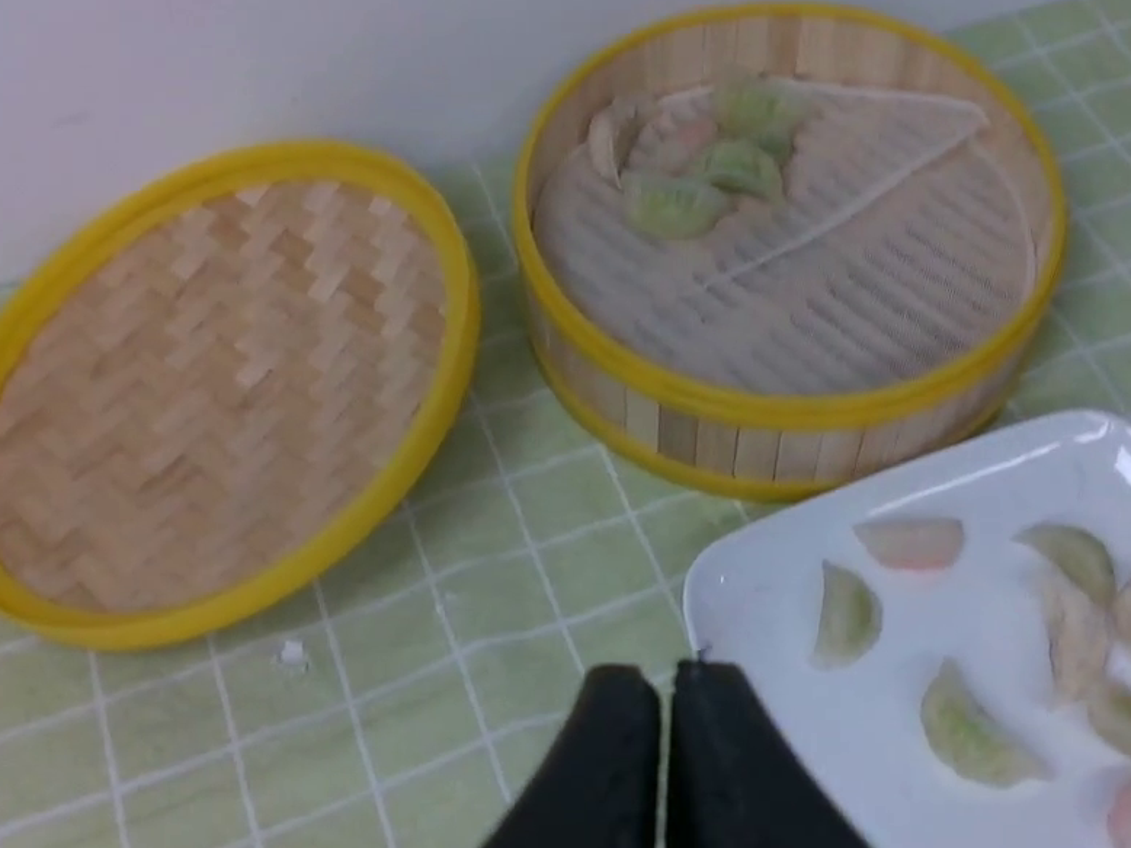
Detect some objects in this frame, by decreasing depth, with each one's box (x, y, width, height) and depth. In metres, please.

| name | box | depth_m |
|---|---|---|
| green dumpling | [712, 73, 95, 78] | 0.685 |
| green dumpling | [695, 138, 89, 64] | 0.652 |
| green dumpling | [622, 173, 109, 68] | 0.648 |
| bamboo steamer basket | [512, 3, 554, 496] | 0.644 |
| pink dumpling | [853, 518, 112, 54] | 0.577 |
| green dumpling | [1015, 522, 101, 87] | 0.574 |
| green dumpling | [813, 560, 69, 109] | 0.554 |
| green dumpling | [920, 659, 132, 129] | 0.521 |

